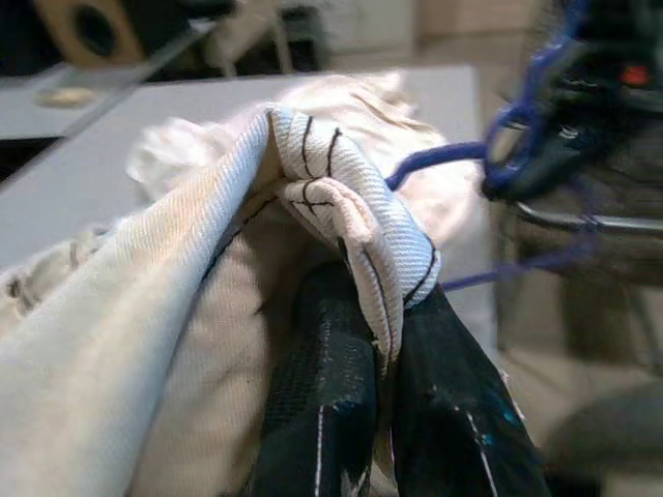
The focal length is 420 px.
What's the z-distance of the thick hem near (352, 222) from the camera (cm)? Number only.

6.3

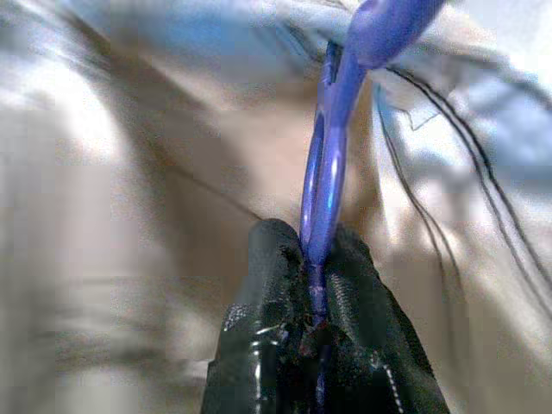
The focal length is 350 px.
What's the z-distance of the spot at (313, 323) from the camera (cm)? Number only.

6.6

